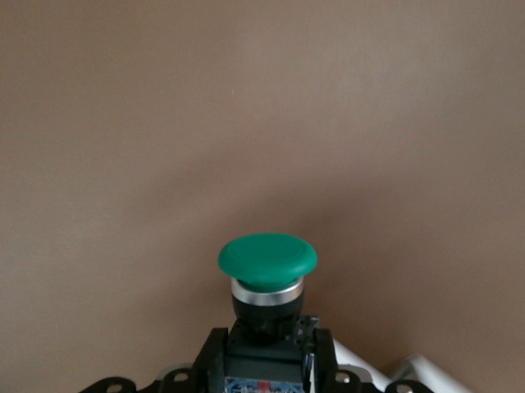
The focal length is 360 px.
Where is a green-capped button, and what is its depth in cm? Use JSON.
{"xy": [267, 261], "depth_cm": 13.8}
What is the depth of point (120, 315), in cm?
40.8
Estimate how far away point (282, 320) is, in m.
0.143
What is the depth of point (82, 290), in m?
0.406
